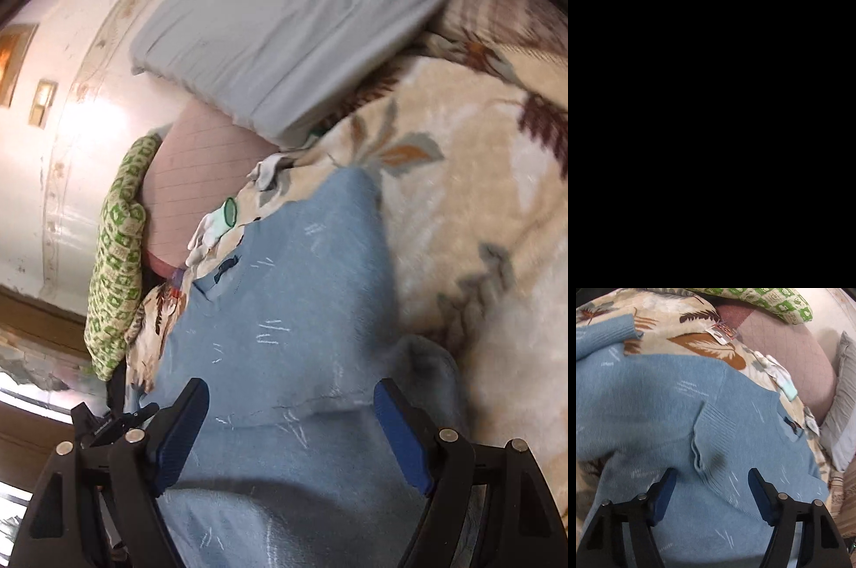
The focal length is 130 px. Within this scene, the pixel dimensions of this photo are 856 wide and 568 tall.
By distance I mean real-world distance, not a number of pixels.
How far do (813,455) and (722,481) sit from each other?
330 mm

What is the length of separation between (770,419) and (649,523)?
0.754ft

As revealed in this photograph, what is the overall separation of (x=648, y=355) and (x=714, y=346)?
5.32 inches

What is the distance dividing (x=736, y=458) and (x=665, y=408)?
0.314 ft

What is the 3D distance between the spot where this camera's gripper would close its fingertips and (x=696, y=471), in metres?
0.016

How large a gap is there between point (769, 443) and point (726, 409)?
0.095 meters

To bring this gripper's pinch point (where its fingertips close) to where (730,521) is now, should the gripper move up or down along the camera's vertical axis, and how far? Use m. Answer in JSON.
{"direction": "down", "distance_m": 0.056}

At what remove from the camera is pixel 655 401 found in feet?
0.386

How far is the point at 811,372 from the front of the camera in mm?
312

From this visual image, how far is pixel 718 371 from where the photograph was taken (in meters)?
0.188

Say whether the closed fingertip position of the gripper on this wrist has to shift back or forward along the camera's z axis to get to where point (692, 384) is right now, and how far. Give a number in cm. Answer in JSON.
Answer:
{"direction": "forward", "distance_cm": 2.7}

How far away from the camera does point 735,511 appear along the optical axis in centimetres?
12.2

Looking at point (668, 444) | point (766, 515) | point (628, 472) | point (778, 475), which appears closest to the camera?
point (766, 515)

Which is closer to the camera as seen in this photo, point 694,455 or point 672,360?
point 694,455

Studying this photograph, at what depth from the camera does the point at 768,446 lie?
0.200 meters

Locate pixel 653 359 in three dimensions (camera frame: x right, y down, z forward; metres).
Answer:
(-0.078, -0.089, 0.139)

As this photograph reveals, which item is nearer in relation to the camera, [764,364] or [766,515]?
[766,515]

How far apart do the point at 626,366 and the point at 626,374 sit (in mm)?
10

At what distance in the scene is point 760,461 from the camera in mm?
179

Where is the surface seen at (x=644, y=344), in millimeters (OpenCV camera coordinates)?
(-100, -123, 143)

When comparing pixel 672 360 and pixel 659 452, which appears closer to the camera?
pixel 659 452

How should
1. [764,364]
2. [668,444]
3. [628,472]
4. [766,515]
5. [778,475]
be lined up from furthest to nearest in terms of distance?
[764,364], [778,475], [668,444], [628,472], [766,515]

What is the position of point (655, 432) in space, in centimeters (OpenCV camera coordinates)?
(-5.6, 0.3, 11.4)

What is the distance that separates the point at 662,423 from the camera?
119mm

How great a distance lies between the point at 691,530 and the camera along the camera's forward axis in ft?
0.318

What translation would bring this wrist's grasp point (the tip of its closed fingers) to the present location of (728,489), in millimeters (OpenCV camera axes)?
(18, 21, -2)

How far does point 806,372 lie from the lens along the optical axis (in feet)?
1.032
